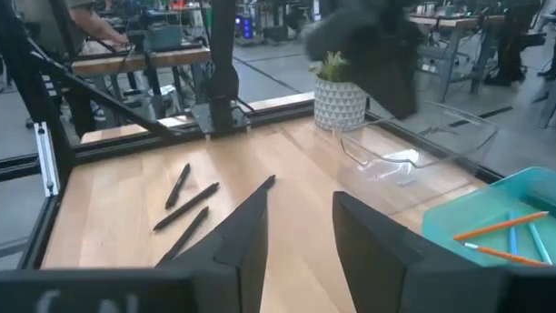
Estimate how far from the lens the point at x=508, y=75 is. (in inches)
That's 154.2 in.

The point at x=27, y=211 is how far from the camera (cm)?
About 192.6 cm.

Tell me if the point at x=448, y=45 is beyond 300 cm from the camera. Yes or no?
Yes.

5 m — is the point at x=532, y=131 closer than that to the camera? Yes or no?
Yes.

